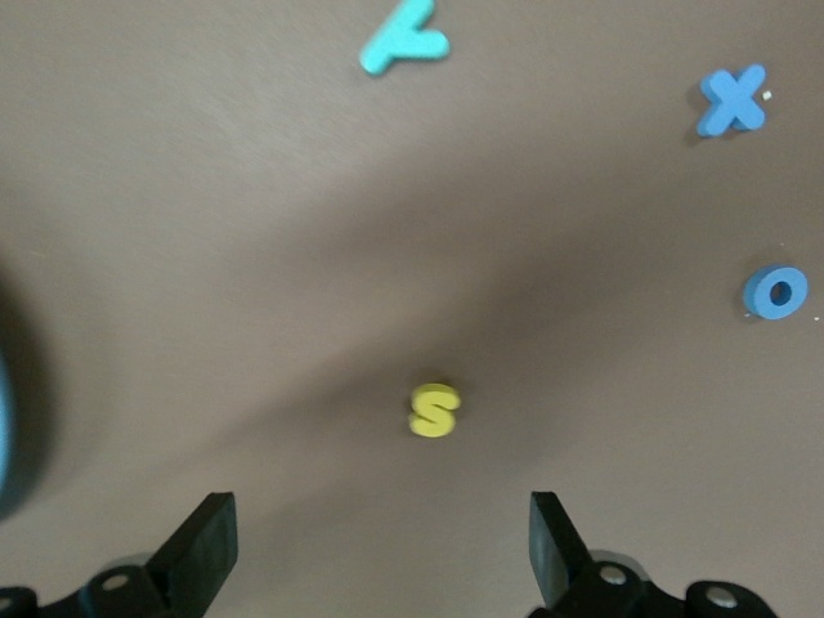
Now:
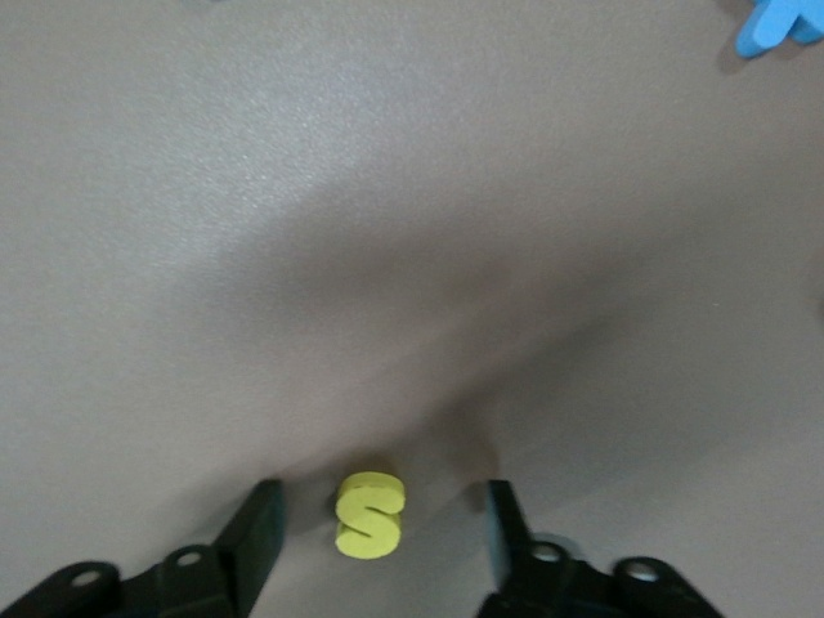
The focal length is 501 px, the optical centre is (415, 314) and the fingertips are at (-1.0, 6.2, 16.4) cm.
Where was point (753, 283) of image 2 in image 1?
[693, 279]
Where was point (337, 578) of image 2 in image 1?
[410, 448]
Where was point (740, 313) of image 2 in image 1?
[683, 297]
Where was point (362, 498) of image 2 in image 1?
[430, 398]
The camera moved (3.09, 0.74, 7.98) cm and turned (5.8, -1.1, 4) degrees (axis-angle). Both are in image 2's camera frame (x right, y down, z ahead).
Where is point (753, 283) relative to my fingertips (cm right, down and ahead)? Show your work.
Same point in image 1: (693, 279)
Lens distortion: small
With the camera's turn undone = (693, 279) rotated by (-5.8, 1.1, -4) degrees = (703, 310)
Shift in x = 703 - 753 = -50 px
Pixels from centre = 703 - 415 = 288 px
Depth = (focal length * move right - pixels from centre * move ahead) / shift = (501 * 3.09 - 288 * 7.98) / (-50) = (1548.09 - 2298.24) / (-50) = -750.15 / (-50) = 15.0 cm
Right of the camera = (x - centre x) * depth / focal length = (753 - 415) * 15.0 / 501 = 10.1 cm
Down from the camera = (y - centre y) * depth / focal length = (283 - 314) * 15.0 / 501 = -0.9 cm
Offset = (right, down, depth) - fingertips = (10.1, -0.9, 15.0) - (-1.0, 6.2, 16.4) = (11.1, -7.1, -1.4) cm
Would closing now pinch that exact spot? no
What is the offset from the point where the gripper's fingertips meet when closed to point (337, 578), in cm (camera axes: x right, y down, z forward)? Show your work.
Same point in image 1: (410, 448)
Lens distortion: small
With the camera's turn undone = (410, 448) rotated by (-5.8, 1.1, -4) degrees = (431, 504)
Shift in x = 431 - 337 = 94 px
Pixels from centre = 431 - 415 = 16 px
Depth = (focal length * move right - pixels from centre * move ahead) / shift = (501 * 3.09 - 16 * 7.98) / 94 = (1548.09 - 127.68) / 94 = 1420.41 / 94 = 15.1 cm
Right of the camera = (x - centre x) * depth / focal length = (337 - 415) * 15.1 / 501 = -2.4 cm
Down from the camera = (y - centre y) * depth / focal length = (578 - 314) * 15.1 / 501 = 8.0 cm
Offset = (right, down, depth) - fingertips = (-2.4, 8.0, 15.1) - (-1.0, 6.2, 16.4) = (-1.4, 1.8, -1.3) cm
Would closing now pinch that exact spot? maybe
